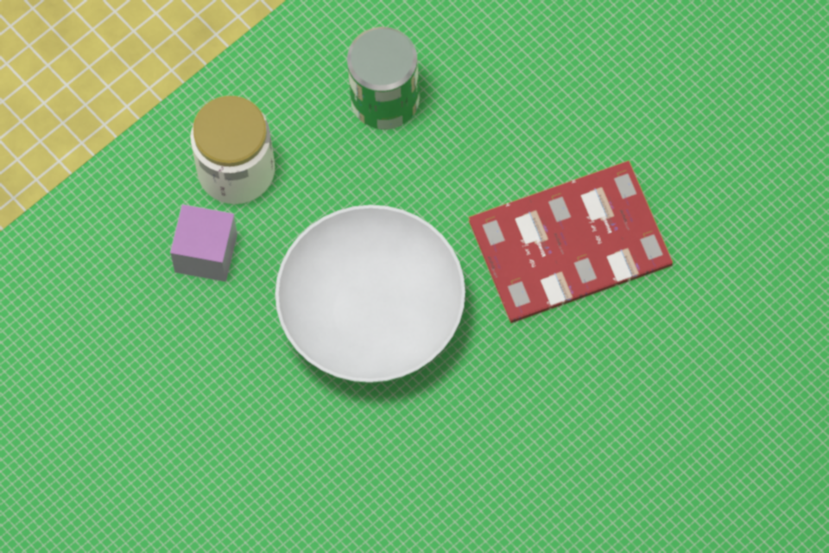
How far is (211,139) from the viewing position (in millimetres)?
3909

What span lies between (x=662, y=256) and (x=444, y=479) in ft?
1.107

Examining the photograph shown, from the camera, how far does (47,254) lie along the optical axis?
13.072 feet

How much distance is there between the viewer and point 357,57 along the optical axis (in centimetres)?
394.1

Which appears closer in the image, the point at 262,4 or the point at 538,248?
the point at 538,248

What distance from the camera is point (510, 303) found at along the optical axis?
3.940 m

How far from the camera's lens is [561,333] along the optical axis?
3938 mm

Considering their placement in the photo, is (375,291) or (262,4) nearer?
(375,291)

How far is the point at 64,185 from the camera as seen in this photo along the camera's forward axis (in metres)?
4.014

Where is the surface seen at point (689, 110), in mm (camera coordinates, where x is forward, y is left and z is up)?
(4030, -297, 179)

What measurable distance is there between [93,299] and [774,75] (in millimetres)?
773

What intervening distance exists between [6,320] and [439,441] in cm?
47.9

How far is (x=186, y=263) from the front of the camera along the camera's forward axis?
155.11 inches

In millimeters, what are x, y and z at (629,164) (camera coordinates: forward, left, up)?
(3996, -231, 120)

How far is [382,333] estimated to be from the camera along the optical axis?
393.8cm

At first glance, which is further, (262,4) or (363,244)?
(262,4)

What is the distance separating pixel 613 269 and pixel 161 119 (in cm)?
51.8
